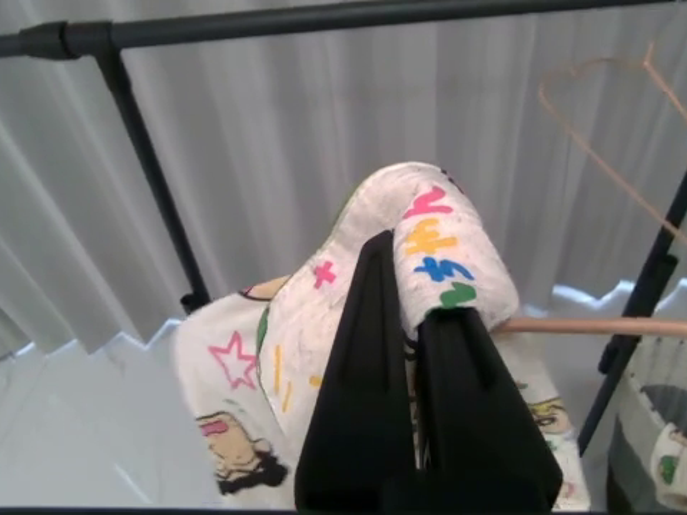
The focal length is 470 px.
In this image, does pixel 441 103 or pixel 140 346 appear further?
pixel 140 346

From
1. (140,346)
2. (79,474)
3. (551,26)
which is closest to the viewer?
(551,26)

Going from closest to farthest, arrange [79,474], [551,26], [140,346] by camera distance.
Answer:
1. [551,26]
2. [79,474]
3. [140,346]

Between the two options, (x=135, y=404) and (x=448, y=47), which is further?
(x=135, y=404)

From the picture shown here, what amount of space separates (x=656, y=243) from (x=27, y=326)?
1758 mm

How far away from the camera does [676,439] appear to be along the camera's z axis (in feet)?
2.46

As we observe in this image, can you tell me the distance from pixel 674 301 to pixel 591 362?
439 millimetres

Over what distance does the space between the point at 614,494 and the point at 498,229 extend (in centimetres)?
73.1

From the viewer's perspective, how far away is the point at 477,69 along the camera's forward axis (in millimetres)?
1090

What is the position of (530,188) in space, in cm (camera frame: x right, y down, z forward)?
(52.6, -19.4, 128.9)

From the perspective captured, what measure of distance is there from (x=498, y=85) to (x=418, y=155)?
9.99 inches

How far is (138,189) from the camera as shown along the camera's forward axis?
1299mm

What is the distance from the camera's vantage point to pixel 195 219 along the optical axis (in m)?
1.36

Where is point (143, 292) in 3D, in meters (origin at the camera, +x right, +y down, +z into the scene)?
(-0.658, 0.118, 1.563)

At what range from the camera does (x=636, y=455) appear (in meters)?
0.87

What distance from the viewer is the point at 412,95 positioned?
1130 millimetres

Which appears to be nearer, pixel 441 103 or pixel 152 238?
pixel 441 103

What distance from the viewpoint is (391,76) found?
109.9 cm

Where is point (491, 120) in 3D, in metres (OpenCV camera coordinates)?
(0.377, -0.346, 1.170)

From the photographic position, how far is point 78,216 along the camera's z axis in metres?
1.33

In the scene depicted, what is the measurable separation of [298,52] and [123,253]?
832 mm

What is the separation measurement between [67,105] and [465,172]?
1.01 meters

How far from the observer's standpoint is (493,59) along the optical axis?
3.530 ft
